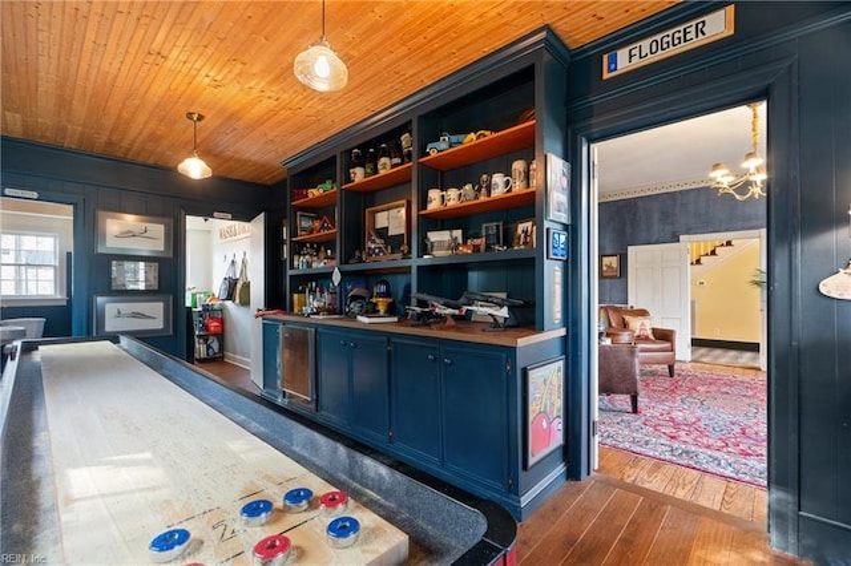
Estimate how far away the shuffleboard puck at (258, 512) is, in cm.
62.8
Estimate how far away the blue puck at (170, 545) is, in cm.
55.3
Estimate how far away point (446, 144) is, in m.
2.785
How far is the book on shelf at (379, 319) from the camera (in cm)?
298.4
